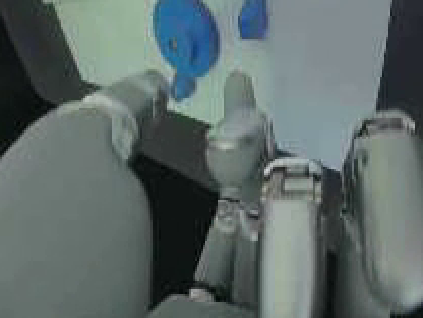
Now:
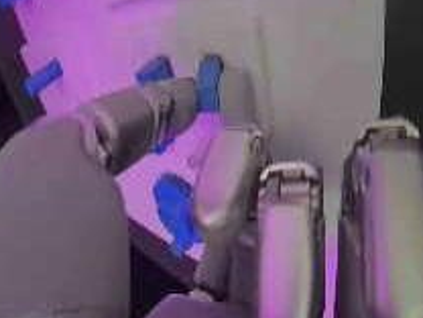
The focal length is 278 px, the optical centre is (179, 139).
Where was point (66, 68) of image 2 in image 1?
out of view
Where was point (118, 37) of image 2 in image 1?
out of view
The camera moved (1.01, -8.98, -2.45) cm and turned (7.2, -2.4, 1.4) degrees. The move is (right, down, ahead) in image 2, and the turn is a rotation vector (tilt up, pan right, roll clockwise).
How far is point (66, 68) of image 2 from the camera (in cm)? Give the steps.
In image 1: out of view, so can't triangulate
Estimated depth ~ 26.1 cm
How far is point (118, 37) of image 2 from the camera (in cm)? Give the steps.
In image 1: out of view, so can't triangulate
Estimated depth ~ 18.2 cm
